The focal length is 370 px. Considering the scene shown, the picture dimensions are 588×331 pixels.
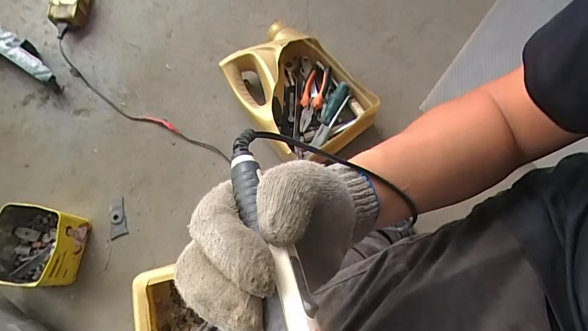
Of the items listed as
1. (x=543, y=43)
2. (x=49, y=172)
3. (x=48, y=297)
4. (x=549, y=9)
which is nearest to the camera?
(x=543, y=43)

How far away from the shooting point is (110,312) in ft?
2.297

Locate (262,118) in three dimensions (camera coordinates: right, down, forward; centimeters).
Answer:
(-6.2, -9.1, 72.6)

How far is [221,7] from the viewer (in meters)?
0.891

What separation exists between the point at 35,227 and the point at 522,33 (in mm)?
1128

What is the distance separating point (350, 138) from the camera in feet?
2.501

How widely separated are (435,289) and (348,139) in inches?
18.97

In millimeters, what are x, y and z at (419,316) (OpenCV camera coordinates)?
(99, 120, 295)

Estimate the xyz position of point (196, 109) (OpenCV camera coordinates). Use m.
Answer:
(-0.213, -0.122, 0.816)

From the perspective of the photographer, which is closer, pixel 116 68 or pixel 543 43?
pixel 543 43

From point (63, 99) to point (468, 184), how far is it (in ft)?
2.763

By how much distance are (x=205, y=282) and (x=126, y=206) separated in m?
0.640

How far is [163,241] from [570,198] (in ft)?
2.102

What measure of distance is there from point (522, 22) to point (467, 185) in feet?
2.398

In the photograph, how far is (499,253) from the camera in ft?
1.048

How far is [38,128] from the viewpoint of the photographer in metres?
0.800

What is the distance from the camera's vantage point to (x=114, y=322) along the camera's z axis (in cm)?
69.8

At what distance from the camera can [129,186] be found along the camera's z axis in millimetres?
761

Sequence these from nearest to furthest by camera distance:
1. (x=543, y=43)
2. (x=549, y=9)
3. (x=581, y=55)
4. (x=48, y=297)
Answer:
(x=581, y=55) → (x=543, y=43) → (x=48, y=297) → (x=549, y=9)

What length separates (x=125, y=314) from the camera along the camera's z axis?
702 mm

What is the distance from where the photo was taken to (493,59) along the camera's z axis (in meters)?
0.853

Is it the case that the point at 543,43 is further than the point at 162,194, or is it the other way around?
the point at 162,194

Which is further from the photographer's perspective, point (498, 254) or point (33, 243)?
point (33, 243)
